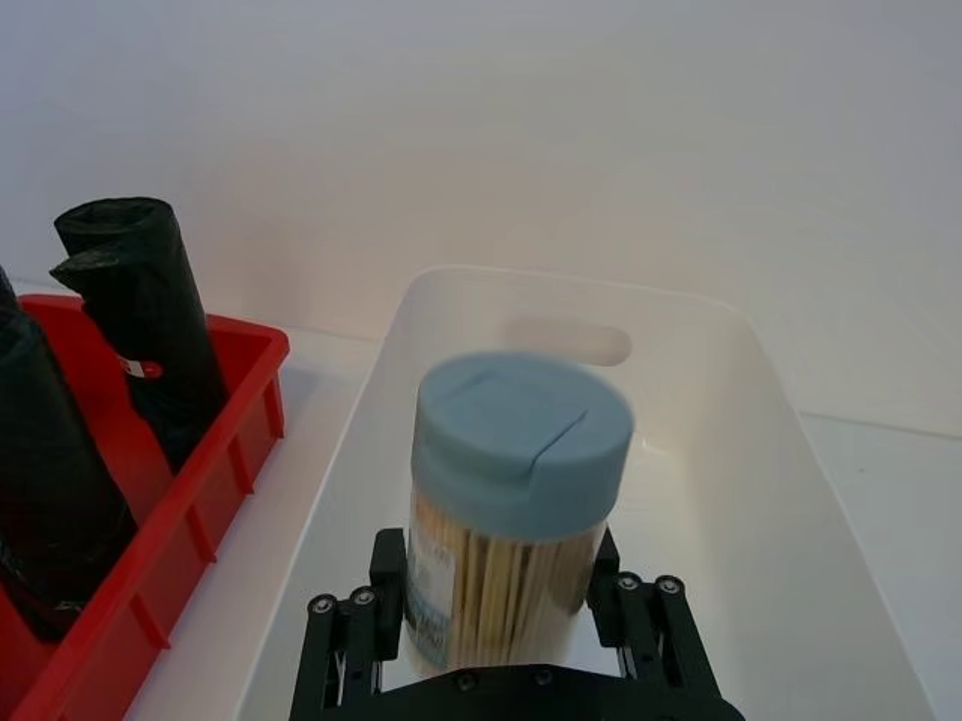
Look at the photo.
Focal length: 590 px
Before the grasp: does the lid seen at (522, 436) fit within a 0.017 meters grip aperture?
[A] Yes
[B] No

[B] No

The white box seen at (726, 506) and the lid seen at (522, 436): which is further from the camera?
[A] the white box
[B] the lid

[A] the white box

